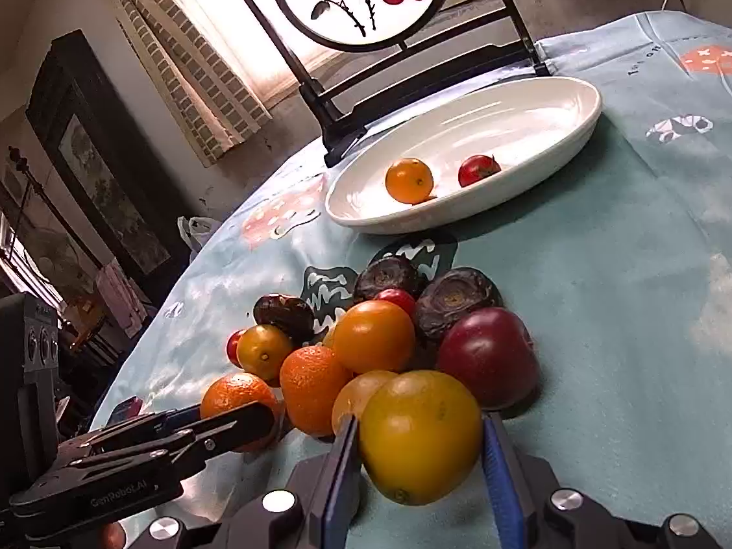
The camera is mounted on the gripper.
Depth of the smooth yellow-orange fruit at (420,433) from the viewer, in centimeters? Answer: 10.3 centimeters
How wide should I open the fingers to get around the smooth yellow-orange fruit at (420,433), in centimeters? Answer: 3.4 centimeters
